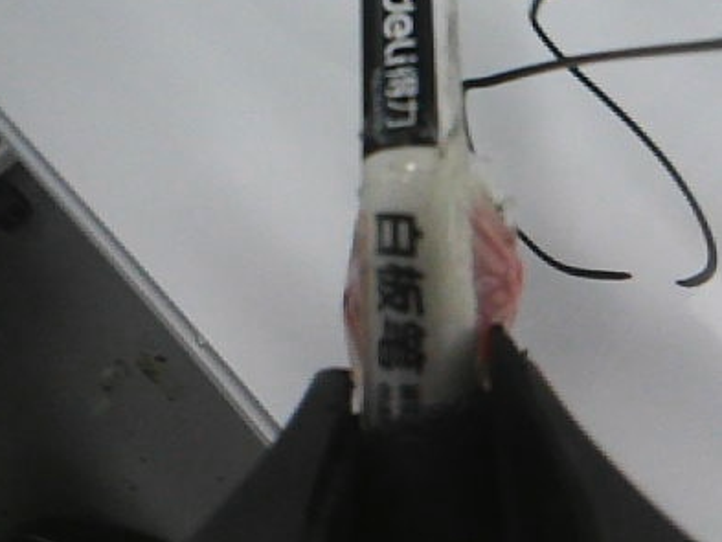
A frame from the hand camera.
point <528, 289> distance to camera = 26 cm
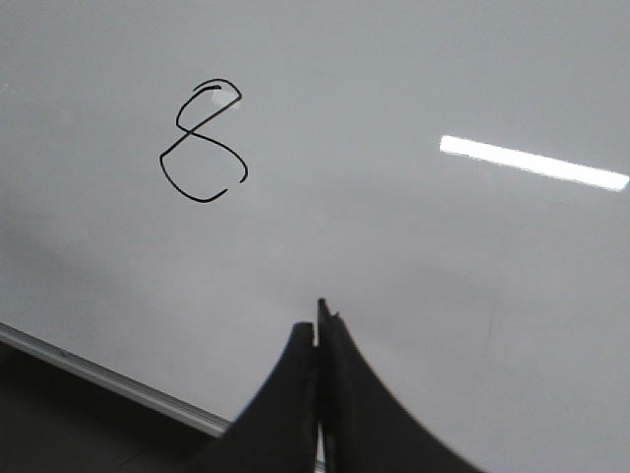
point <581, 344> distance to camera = 32 cm
